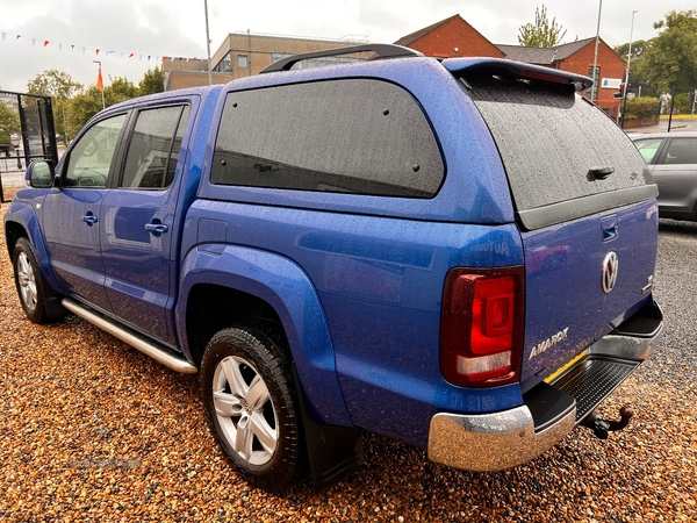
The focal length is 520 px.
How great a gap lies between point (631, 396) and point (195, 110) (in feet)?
10.3

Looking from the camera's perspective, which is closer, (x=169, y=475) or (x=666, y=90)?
(x=169, y=475)

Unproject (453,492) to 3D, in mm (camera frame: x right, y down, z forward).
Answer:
(489, 1072, 2439)

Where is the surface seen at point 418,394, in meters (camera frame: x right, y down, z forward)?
(0.24, 0.45, 1.77)

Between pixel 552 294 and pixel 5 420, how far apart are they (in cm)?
314

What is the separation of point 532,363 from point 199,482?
168 centimetres

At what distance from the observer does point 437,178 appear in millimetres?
1764

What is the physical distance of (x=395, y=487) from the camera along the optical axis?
8.08 feet

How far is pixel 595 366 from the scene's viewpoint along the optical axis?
2461 millimetres

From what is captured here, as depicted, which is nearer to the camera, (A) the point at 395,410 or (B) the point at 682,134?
(A) the point at 395,410

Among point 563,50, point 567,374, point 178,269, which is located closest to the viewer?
point 567,374

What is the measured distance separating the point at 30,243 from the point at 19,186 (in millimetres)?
14428

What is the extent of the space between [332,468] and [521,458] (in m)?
0.83

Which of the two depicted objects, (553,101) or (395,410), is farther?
(553,101)

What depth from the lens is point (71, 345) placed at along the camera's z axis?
4.21m

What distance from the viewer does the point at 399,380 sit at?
5.97ft

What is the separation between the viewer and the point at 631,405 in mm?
3225

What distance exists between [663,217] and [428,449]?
883 centimetres

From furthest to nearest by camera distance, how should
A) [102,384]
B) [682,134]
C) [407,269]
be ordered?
[682,134]
[102,384]
[407,269]

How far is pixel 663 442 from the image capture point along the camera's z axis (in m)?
2.83

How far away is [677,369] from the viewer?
3.75 metres

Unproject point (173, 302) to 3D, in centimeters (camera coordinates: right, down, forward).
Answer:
(-94, 22, 281)

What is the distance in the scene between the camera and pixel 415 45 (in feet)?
136
